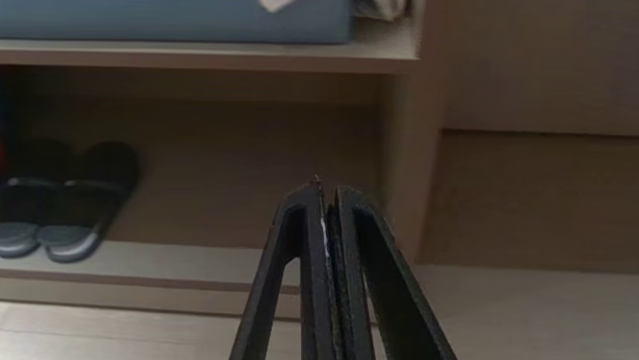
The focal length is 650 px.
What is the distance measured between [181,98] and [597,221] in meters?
0.800

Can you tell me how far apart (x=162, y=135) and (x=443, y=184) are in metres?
0.526

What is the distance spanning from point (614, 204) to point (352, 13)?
698mm

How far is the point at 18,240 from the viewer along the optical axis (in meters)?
0.933

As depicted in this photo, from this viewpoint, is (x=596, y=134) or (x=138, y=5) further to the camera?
(x=596, y=134)

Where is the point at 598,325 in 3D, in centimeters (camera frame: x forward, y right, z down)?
(97.2, 41.0, 21.6)

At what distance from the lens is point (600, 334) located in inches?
37.75

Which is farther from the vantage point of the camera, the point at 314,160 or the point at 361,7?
the point at 314,160

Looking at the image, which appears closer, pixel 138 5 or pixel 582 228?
pixel 138 5

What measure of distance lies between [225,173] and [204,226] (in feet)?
0.459

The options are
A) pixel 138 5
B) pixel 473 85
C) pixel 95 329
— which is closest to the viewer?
pixel 138 5

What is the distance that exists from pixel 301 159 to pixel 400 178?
384mm

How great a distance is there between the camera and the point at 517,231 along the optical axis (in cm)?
112.5

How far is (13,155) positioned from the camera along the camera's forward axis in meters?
1.092

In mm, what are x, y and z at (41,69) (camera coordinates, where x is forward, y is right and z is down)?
(1267, -554, -221)

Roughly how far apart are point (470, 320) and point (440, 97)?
0.398 meters

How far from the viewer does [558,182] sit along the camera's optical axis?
4.019 feet

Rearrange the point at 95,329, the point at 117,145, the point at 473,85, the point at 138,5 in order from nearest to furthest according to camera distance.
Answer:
the point at 138,5 < the point at 95,329 < the point at 117,145 < the point at 473,85

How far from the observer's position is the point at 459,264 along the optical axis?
106.3cm

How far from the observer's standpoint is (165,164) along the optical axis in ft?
3.728

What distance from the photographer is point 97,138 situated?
1.190 metres

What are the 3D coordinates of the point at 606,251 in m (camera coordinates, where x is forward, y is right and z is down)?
(1.092, 0.468, 0.119)

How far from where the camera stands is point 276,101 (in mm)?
1290
